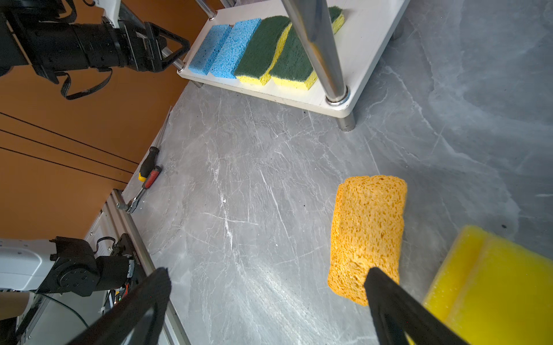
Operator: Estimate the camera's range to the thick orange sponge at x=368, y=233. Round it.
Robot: Roughly 7 in.
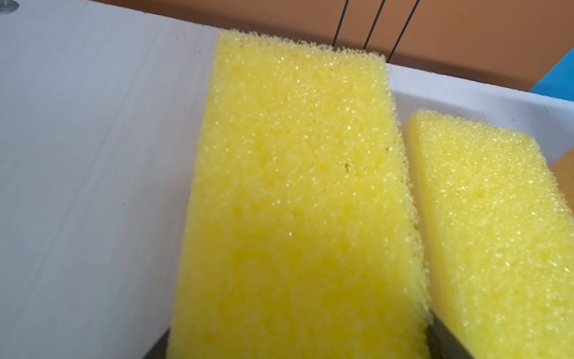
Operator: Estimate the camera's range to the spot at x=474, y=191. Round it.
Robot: Roughly 5 in.
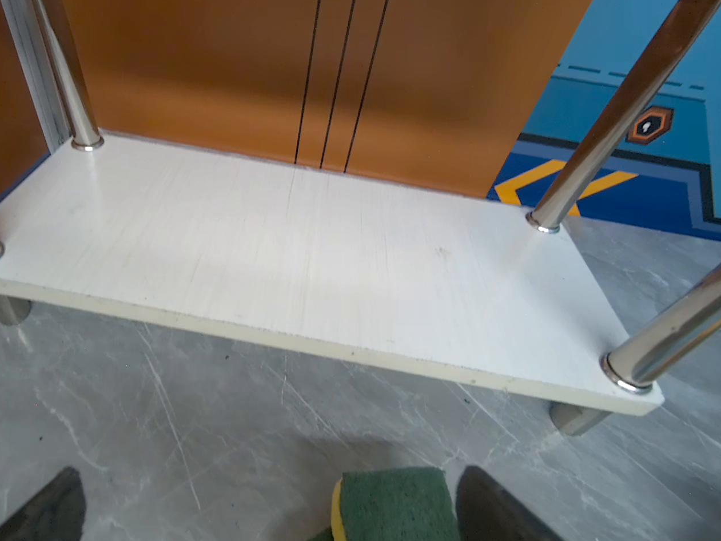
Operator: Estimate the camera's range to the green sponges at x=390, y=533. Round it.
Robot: Roughly 8 in.
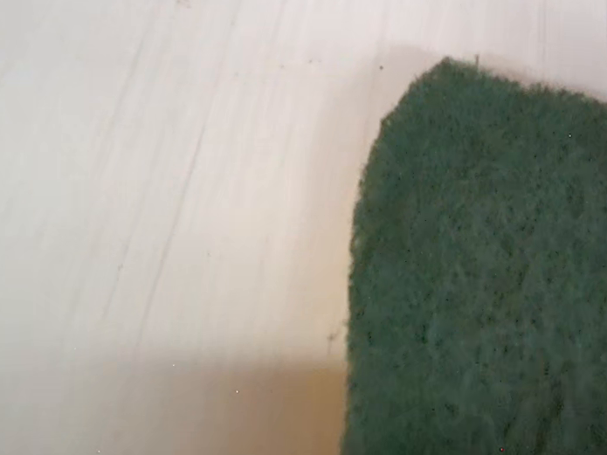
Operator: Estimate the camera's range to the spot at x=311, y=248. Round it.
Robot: Roughly 5 in.
